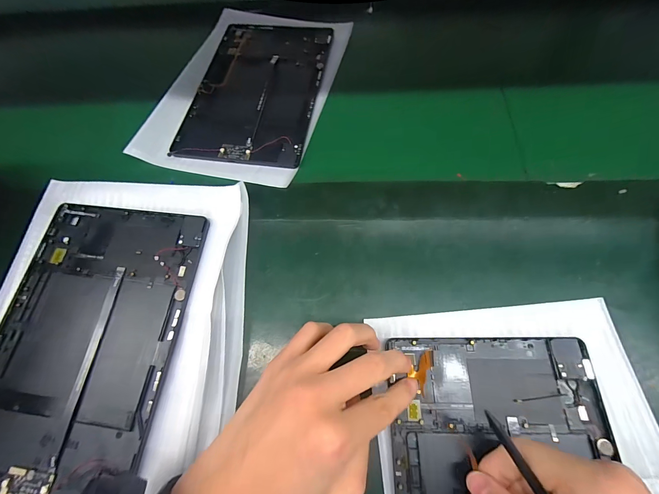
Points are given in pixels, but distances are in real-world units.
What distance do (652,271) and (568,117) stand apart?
1.741 ft

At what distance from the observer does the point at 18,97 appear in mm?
509

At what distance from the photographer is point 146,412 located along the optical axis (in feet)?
0.733

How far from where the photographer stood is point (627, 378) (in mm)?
223

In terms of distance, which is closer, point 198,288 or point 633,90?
point 198,288

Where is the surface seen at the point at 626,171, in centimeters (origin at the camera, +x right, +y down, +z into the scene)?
(54.2, -13.7, 52.9)

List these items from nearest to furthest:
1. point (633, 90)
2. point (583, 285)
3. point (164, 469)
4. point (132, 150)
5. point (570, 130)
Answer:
1. point (164, 469)
2. point (583, 285)
3. point (132, 150)
4. point (633, 90)
5. point (570, 130)

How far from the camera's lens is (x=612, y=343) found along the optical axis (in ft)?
0.762

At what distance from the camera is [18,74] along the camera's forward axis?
506 mm

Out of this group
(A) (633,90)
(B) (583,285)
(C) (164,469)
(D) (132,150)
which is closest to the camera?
(C) (164,469)

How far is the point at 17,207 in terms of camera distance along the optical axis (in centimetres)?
31.9

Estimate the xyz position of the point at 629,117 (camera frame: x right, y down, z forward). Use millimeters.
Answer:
(552, -238, 533)

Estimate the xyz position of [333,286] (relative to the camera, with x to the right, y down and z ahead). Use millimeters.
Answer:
(4, 37, 272)

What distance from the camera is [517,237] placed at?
0.272 meters

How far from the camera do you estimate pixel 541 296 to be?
25.5 centimetres

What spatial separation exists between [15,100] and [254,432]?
70.4 centimetres

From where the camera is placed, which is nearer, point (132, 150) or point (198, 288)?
point (198, 288)

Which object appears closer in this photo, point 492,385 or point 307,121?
point 492,385

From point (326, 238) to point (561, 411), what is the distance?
0.232 metres

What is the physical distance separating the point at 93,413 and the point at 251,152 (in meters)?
0.276

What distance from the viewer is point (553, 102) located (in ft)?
2.155

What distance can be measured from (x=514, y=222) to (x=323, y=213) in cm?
18.4

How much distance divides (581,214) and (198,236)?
1.185ft
